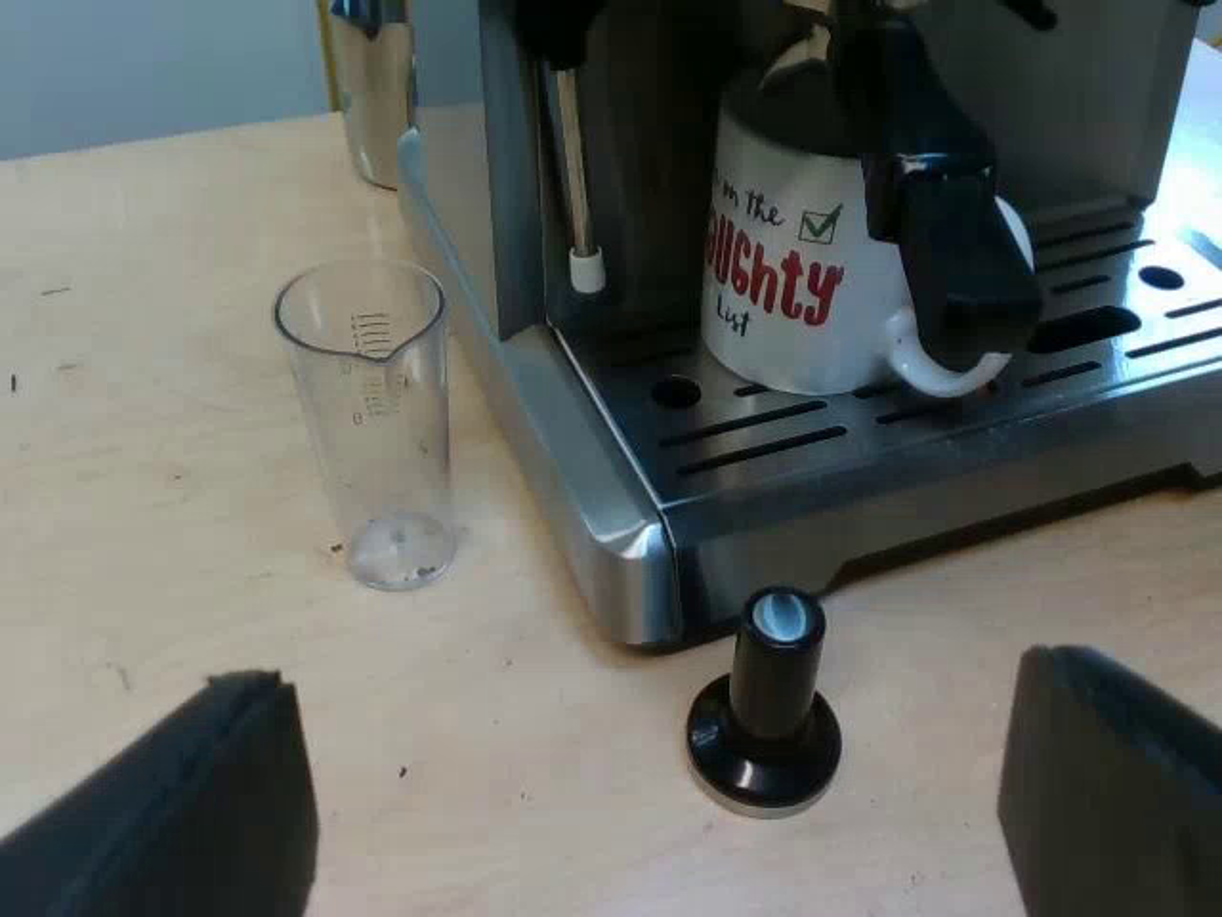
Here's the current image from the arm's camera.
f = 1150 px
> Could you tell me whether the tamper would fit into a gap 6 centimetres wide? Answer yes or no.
yes
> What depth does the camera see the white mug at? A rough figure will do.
approximately 40 centimetres
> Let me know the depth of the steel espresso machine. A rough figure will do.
approximately 39 centimetres
